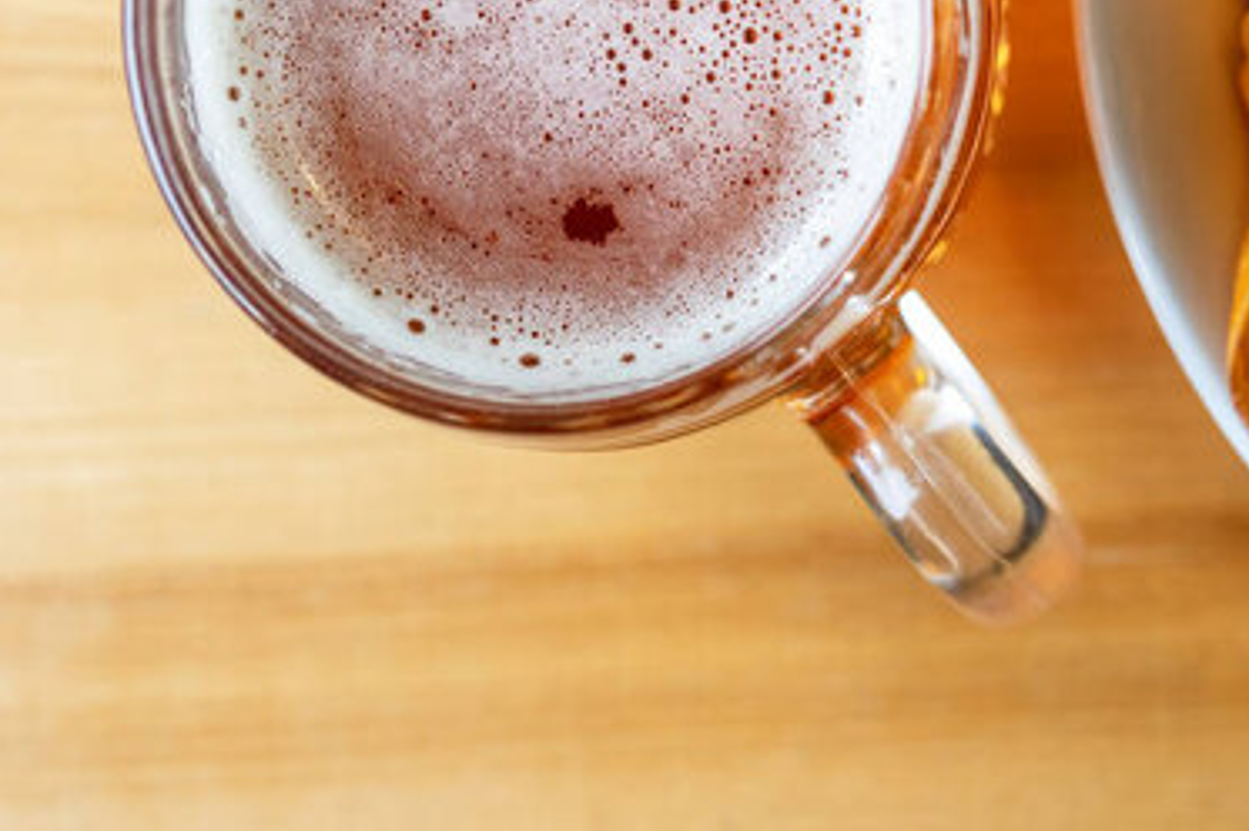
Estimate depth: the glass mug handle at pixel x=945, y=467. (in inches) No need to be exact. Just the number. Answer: 13
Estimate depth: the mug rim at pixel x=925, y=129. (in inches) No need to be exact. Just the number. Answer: 12
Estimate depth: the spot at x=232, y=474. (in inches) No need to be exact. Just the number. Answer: 14
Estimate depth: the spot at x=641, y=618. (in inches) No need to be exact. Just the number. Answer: 14
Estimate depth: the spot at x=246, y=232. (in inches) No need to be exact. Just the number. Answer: 13
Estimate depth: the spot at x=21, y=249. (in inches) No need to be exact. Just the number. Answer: 14
